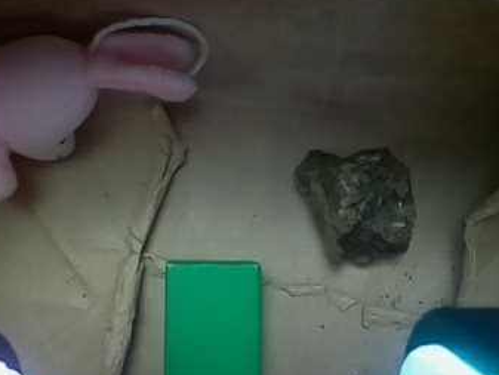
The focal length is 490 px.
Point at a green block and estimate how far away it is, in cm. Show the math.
Location: (213, 362)
Opposite edges: (163, 365), (261, 365)
Apparent span = 261 - 163 = 98 px
Actual span: about 3.1 cm
Depth = focal length * actual span / apparent span = 490 * 3.1 / 98 = 15.5 cm
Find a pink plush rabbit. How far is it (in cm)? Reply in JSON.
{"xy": [18, 113], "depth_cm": 14.3}
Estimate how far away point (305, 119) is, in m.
0.173
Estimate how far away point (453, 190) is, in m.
0.165
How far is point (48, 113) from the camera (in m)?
0.145
